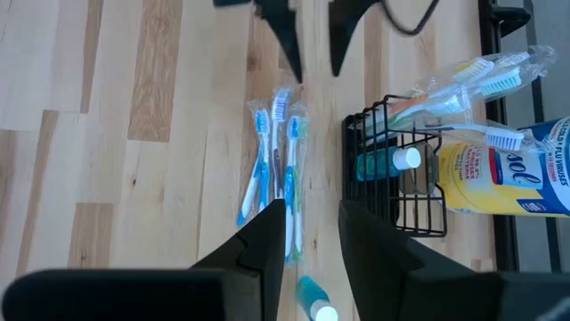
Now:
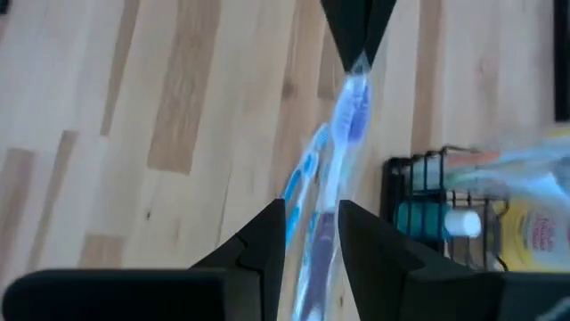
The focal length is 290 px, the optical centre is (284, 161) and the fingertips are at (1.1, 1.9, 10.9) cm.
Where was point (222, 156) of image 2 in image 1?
[197, 124]
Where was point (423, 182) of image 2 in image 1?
[373, 129]
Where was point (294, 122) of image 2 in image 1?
[259, 90]
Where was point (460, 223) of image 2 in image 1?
[404, 158]
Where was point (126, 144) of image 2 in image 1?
[105, 119]
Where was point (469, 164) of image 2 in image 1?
[406, 108]
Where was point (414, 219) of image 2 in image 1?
[369, 165]
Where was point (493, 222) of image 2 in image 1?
[432, 157]
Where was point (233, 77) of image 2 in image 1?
[201, 53]
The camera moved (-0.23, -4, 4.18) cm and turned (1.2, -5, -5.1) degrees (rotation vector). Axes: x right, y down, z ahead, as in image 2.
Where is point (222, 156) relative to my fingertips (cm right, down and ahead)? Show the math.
In image 1: (197, 124)
Lens distortion: small
Without the rotation = (197, 124) rotated by (-1.2, 5, 5.1) degrees = (227, 125)
Parallax in y = 125 - 156 = -31 px
Pixels from centre = 125 - 161 = -36 px
Depth = (focal length * move down - pixels from centre * move ahead) / parallax = (290 * (-4) - (-36) * 4.18) / (-31) = (-1160 - (-150.48)) / (-31) = -1009.52 / (-31) = 32.6 cm
Right of the camera = (x - centre x) * depth / focal length = (222 - 284) * 32.6 / 290 = -7.0 cm
Down from the camera = (y - centre y) * depth / focal length = (156 - 161) * 32.6 / 290 = -0.6 cm
From the fingertips = (right, down, depth) - fingertips = (-7.0, -0.6, 32.6) - (1.1, 1.9, 10.9) = (-8.1, -2.5, 21.7) cm
Between the fingers? no
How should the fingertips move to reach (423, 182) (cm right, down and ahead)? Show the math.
In image 1: (373, 129)
Lens distortion: small
Without the rotation = (373, 129) rotated by (-1.2, 5, 5.1) degrees = (404, 144)
Parallax in y = 144 - 182 = -38 px
Pixels from centre = 144 - 161 = -17 px
Depth = (focal length * move down - pixels from centre * move ahead) / parallax = (290 * (-4) - (-17) * 4.18) / (-38) = (-1160 - (-71.06)) / (-38) = -1088.94 / (-38) = 28.7 cm
Right of the camera = (x - centre x) * depth / focal length = (423 - 284) * 28.7 / 290 = 13.8 cm
Down from the camera = (y - centre y) * depth / focal length = (182 - 161) * 28.7 / 290 = 2.1 cm
From the fingertips = (right, down, depth) - fingertips = (13.8, 2.1, 28.7) - (1.1, 1.9, 10.9) = (12.7, 0.2, 17.8) cm
Between the fingers? no
